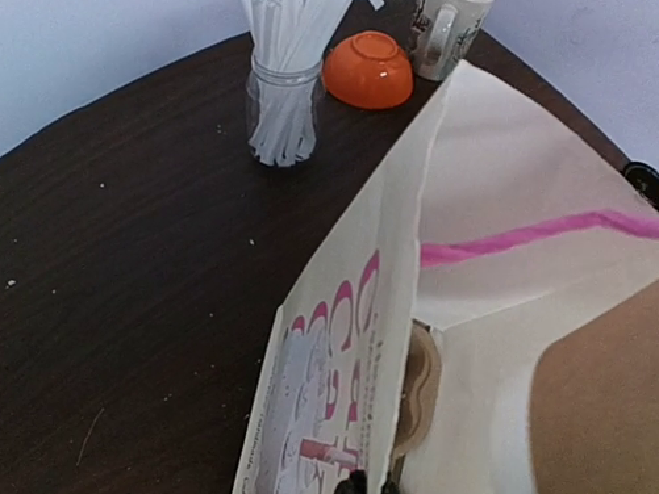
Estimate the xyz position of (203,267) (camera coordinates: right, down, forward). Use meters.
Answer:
(-0.116, 0.018, 0.394)

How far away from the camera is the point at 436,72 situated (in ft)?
1.76

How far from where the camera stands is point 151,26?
474mm

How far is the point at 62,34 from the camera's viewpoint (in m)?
0.40

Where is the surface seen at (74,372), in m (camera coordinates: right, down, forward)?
(-0.226, 0.106, 0.334)

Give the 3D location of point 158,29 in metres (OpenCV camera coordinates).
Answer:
(-0.217, -0.273, 0.484)

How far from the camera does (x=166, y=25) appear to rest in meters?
0.49

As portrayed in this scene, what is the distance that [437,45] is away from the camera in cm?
46.7

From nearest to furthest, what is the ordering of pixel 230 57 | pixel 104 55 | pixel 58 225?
pixel 58 225
pixel 104 55
pixel 230 57

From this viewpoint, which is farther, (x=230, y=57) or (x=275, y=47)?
(x=230, y=57)

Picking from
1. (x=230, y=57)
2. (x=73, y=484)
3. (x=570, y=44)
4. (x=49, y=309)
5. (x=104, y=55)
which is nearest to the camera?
(x=73, y=484)

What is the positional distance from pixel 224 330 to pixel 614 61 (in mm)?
650

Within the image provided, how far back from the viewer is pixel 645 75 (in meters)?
0.50

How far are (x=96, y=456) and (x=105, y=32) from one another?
1.475 ft

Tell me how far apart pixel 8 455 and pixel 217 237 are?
0.29 m

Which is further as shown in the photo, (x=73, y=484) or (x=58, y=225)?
(x=58, y=225)

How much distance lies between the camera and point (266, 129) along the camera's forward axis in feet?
1.35

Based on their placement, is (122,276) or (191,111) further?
(191,111)

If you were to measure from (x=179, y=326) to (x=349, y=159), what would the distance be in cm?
24.5

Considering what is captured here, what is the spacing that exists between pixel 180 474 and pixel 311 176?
0.31 metres

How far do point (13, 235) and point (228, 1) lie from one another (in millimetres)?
388

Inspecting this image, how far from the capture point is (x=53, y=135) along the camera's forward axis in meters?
0.45

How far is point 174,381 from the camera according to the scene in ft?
1.12
